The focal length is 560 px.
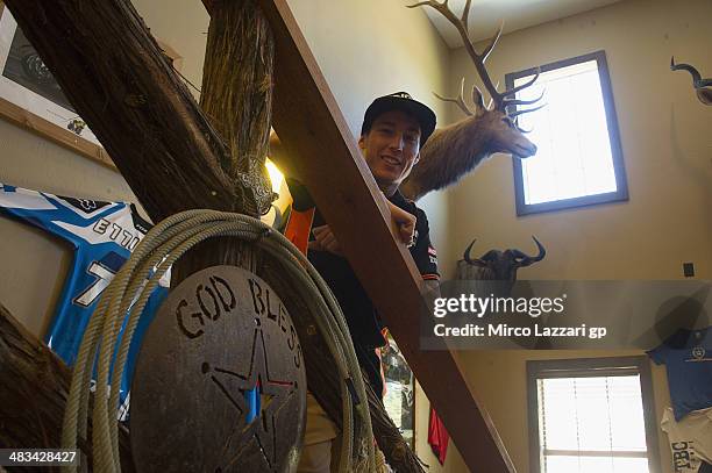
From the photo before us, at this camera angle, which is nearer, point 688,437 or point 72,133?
point 72,133

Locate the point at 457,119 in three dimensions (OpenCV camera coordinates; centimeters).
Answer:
(106, -122, 586)

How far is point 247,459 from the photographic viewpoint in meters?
0.64

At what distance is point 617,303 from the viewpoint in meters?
4.27

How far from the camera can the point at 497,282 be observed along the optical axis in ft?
15.2

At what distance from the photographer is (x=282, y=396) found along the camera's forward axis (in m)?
0.70

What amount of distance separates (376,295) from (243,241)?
1.31 feet

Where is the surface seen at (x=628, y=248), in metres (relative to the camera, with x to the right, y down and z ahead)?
(2.25, 0.10, 4.62)

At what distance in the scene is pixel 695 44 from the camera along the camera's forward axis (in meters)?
4.89

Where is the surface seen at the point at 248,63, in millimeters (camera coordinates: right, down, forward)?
(-157, -253, 819)

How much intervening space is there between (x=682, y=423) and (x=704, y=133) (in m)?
2.35

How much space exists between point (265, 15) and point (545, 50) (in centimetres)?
543

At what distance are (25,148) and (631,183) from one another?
4.61 m

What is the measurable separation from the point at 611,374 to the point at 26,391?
4.56 m

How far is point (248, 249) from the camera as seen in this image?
77 centimetres

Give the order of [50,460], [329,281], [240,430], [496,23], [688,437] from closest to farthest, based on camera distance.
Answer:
[50,460] < [240,430] < [329,281] < [688,437] < [496,23]

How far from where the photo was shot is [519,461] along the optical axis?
4.39m

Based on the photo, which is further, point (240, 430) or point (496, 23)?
point (496, 23)

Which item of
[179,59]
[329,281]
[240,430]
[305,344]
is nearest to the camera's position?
[240,430]

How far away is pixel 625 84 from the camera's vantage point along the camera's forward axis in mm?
5121

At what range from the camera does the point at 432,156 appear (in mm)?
3725

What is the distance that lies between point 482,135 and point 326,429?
317 cm

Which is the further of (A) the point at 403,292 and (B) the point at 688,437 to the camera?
(B) the point at 688,437
